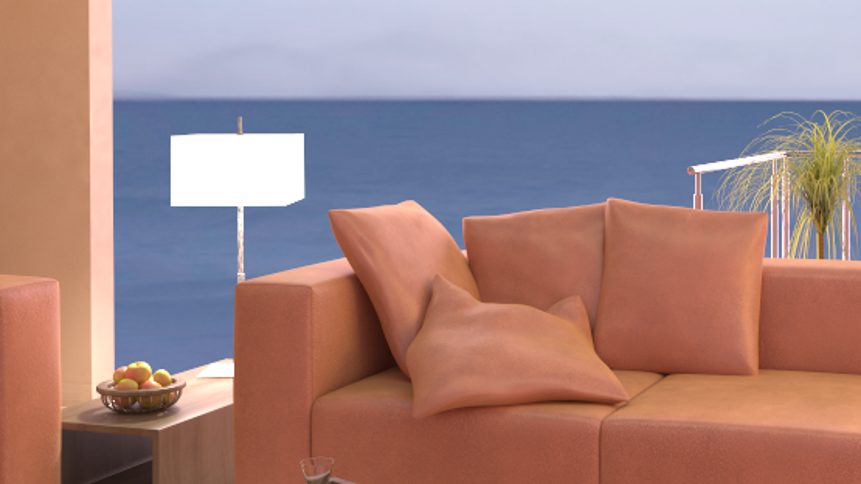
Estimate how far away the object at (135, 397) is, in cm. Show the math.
Endpoints: (96, 389), (185, 386)
True span ≈ 24.6 cm
Span in pixels = √((185 - 96)² + (389 - 386)²) = 89 px
Focal length ≈ 1380 px
Depth = focal length × true span / span in pixels = 1380 × 24.6 / 89 = 381.4 cm
